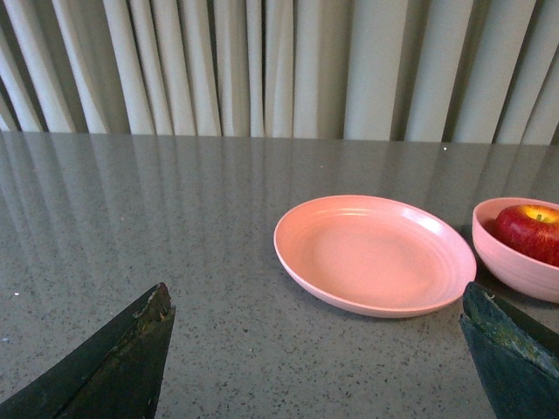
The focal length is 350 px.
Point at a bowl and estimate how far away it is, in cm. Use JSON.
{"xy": [511, 263], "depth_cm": 29.1}
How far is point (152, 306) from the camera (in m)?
0.085
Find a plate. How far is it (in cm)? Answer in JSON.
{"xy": [376, 253], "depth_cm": 37.1}
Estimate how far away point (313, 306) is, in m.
0.304
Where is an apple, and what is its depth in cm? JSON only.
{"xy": [533, 230], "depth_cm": 31.3}
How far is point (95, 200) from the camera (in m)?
0.474
